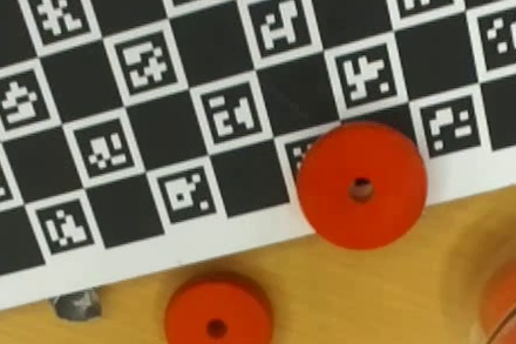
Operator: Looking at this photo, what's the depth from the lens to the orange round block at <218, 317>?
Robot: 28.7 cm.
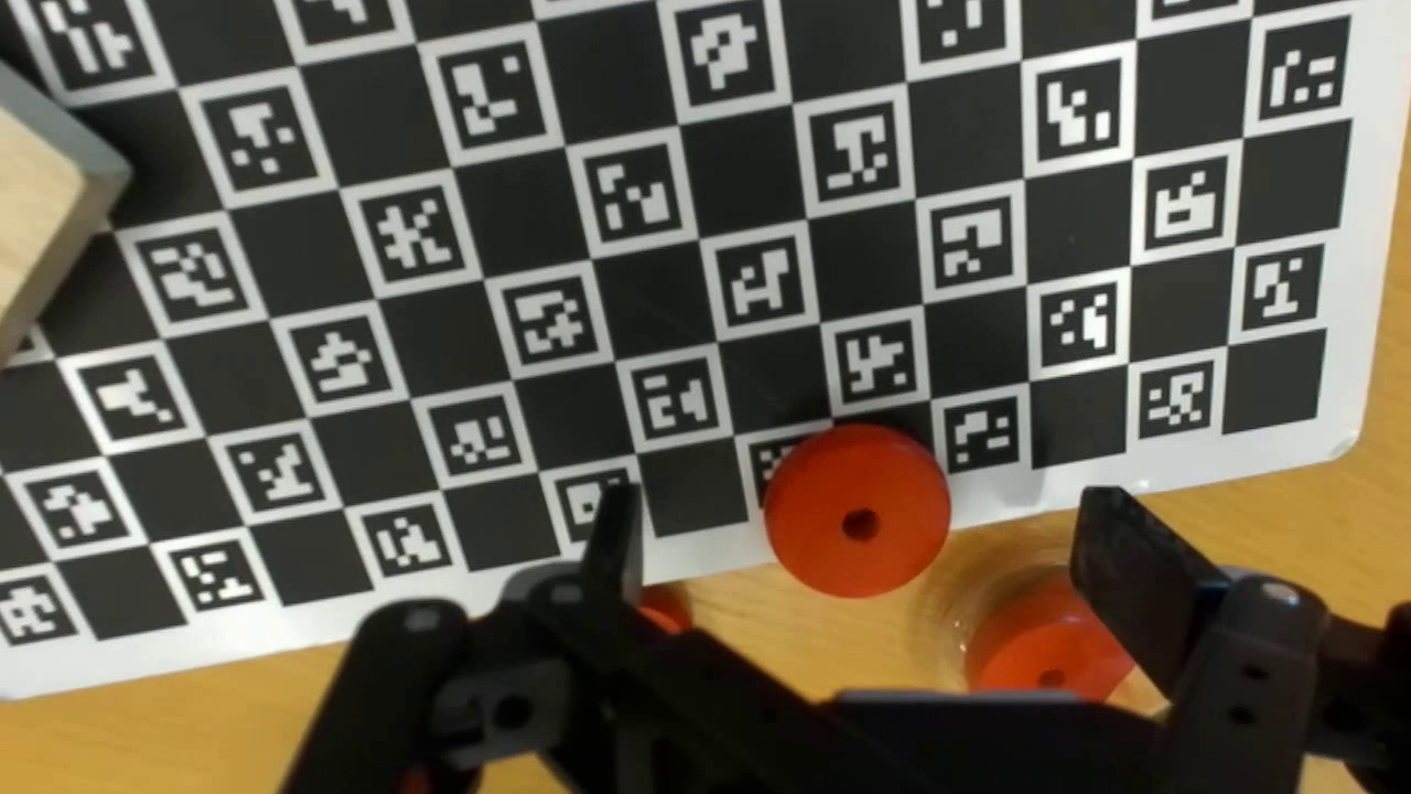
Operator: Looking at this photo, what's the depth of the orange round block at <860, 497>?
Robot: 15.7 cm.
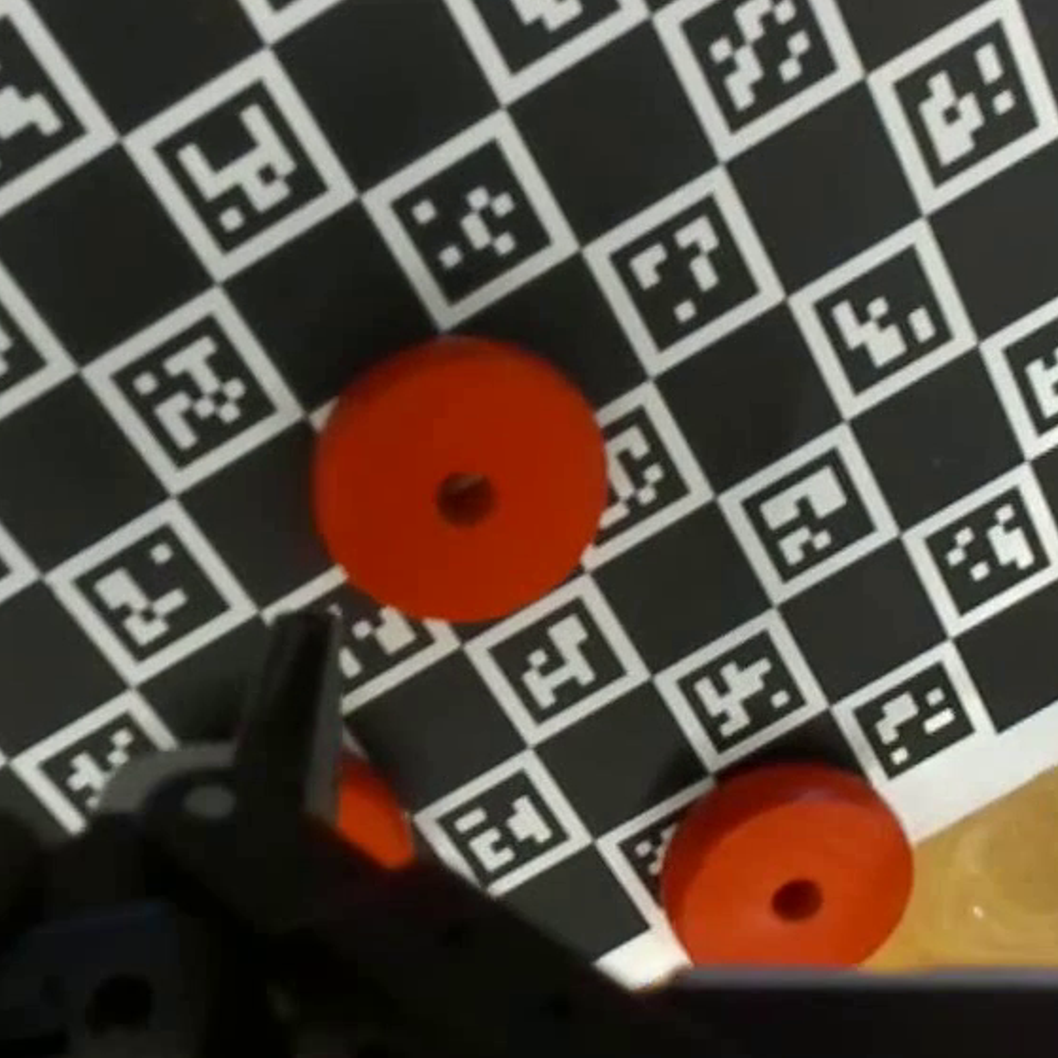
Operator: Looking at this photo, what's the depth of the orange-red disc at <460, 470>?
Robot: 17.0 cm.
